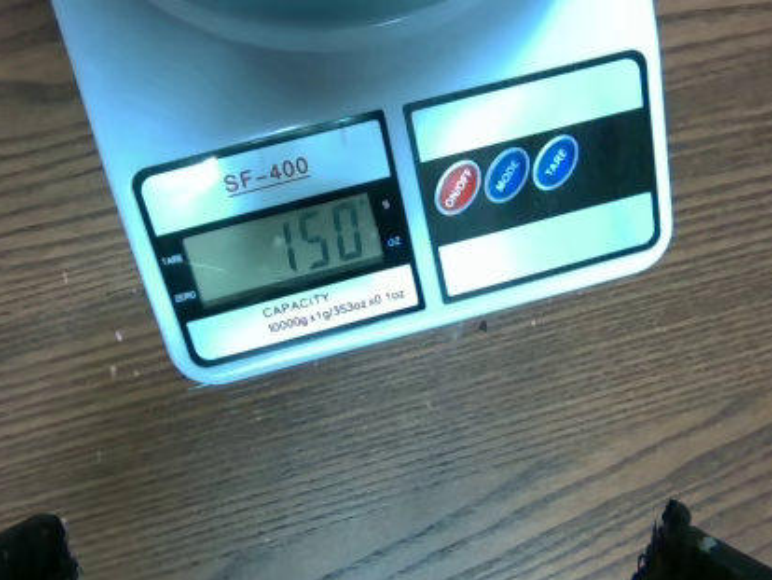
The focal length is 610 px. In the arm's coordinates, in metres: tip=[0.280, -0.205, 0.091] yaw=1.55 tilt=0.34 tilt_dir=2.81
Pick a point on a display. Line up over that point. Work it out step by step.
Display: pixel (299, 245)
Spot straight below the gripper: (333, 403)
Gap right in the picture ≈ -0.010 m
Gap up in the picture ≈ 0.049 m
Picture right, in the arm's axes = (cos(yaw), sin(yaw)) = (cos(1.55), sin(1.55)) = (0.021, 1.000)
Picture up, in the arm's axes = (-sin(yaw), cos(yaw)) = (-1.000, 0.021)
Move = gap right * picture right + gap up * picture up = -0.010 * (0.021, 1.000) + 0.049 * (-1.000, 0.021) = (-0.049, -0.009) m
Target = tip + move = (0.280, -0.205) + (-0.049, -0.009) = (0.231, -0.214) m
Length of the move = sqrt((-0.049)^2 + (-0.009)^2) = 0.050 m
Lined up before the move (within 0.02 m)? 0.050 >= 0.02, so no
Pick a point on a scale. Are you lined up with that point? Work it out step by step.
Scale: pixel (386, 157)
Spot straight below the gripper: (333, 403)
Gap right in the picture ≈ 0.013 m
Gap up in the picture ≈ 0.072 m
Picture right, in the arm's axes = (cos(yaw), sin(yaw)) = (cos(1.55), sin(1.55)) = (0.021, 1.000)
Picture up, in the arm's axes = (-sin(yaw), cos(yaw)) = (-1.000, 0.021)
Move = gap right * picture right + gap up * picture up = 0.013 * (0.021, 1.000) + 0.072 * (-1.000, 0.021) = (-0.072, 0.015) m
Target = tip + move = (0.280, -0.205) + (-0.072, 0.015) = (0.208, -0.190) m
Length of the move = sqrt((-0.072)^2 + 0.015^2) = 0.074 m
Lined up (within 0.02 m)? 0.074 >= 0.02, so no
